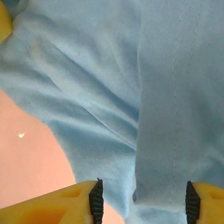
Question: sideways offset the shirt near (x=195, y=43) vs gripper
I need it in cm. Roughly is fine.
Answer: 2 centimeters to the right.

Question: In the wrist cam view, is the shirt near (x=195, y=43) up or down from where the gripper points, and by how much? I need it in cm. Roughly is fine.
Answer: 5 centimeters up.

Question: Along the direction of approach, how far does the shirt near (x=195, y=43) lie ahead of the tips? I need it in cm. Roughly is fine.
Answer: 3 centimeters.

